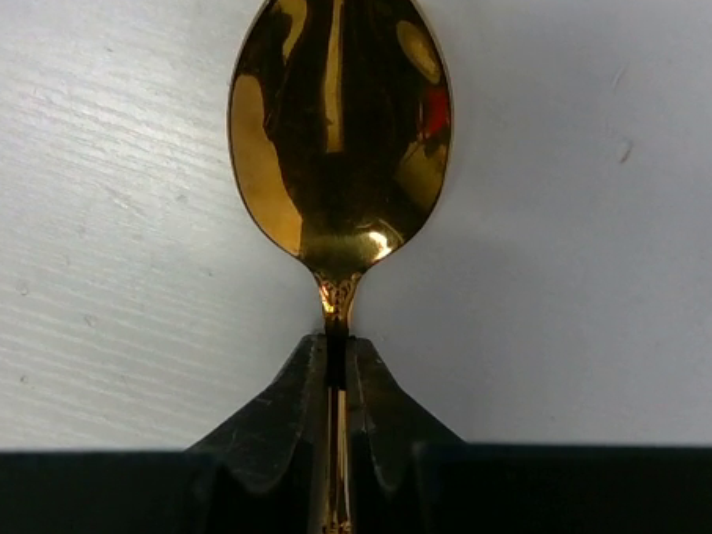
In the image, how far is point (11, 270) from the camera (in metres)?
0.14

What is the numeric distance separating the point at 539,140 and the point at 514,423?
0.07 meters

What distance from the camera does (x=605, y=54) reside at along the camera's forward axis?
0.397ft

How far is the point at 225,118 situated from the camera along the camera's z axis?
0.411 ft

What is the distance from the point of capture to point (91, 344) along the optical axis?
14.8cm

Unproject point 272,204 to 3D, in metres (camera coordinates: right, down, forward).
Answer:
(-0.017, -0.012, 0.123)

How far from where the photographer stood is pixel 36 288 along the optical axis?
14.1 cm

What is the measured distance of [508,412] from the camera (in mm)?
156

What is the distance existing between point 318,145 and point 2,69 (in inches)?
2.60

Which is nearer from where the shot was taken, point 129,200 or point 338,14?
point 338,14

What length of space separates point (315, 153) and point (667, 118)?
0.07 m

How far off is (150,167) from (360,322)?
0.06 metres

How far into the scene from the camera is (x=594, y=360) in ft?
0.49

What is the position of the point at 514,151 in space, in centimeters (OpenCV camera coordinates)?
(3.3, -2.4, 12.9)

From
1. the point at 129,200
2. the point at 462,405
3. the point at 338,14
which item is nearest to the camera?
the point at 338,14

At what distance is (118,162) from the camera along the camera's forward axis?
12.9cm
